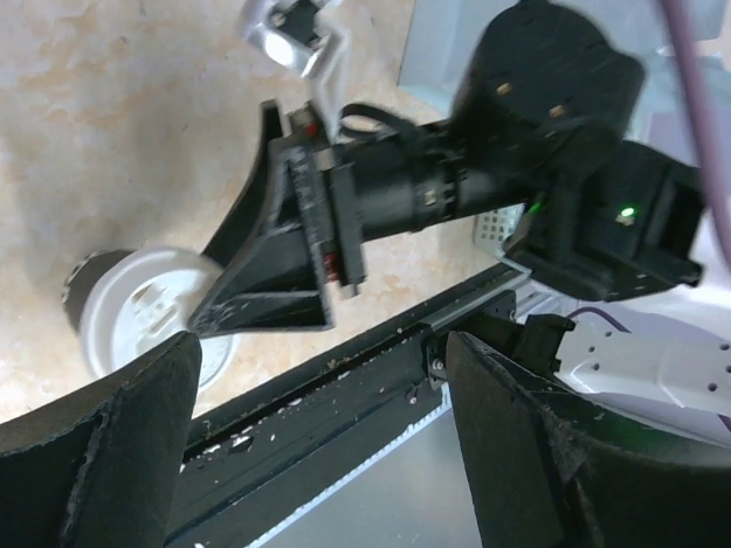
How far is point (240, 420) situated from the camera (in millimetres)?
449

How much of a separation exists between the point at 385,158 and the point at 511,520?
195 mm

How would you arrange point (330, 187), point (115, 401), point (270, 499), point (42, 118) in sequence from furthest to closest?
point (270, 499), point (42, 118), point (330, 187), point (115, 401)

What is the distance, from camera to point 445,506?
2.323ft

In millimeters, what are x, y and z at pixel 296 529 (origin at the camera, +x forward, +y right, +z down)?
(511, -71, 263)

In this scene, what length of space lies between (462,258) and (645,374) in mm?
243

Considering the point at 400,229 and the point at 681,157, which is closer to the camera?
the point at 400,229

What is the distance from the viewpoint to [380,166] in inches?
10.24

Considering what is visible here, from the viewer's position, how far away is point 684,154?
2.397 ft

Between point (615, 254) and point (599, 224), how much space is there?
0.054 ft

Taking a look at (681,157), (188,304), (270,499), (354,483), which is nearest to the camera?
(188,304)

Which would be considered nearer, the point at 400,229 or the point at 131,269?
the point at 131,269

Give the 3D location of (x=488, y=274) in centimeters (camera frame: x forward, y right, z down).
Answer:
(69.7, 16.3, 0.0)

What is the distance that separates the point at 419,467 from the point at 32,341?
0.484 m

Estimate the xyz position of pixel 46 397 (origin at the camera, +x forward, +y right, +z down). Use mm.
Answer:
(326, -219, 85)

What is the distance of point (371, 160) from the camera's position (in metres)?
0.260

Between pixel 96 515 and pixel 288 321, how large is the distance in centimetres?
19.5

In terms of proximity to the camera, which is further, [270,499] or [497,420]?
[270,499]

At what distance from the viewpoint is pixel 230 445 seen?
0.441 meters

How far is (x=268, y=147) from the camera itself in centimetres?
29.3

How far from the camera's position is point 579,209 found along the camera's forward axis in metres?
0.266

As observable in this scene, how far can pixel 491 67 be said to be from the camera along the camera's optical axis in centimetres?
20.2

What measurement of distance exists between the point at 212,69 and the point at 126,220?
0.131 m
